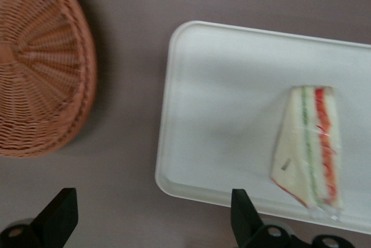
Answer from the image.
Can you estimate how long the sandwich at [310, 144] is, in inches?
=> roughly 5.8 inches
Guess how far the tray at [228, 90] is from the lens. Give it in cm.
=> roughly 35.4 centimetres
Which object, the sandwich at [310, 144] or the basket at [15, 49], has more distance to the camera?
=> the basket
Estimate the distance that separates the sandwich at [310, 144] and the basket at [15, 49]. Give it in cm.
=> roughly 40.3 centimetres
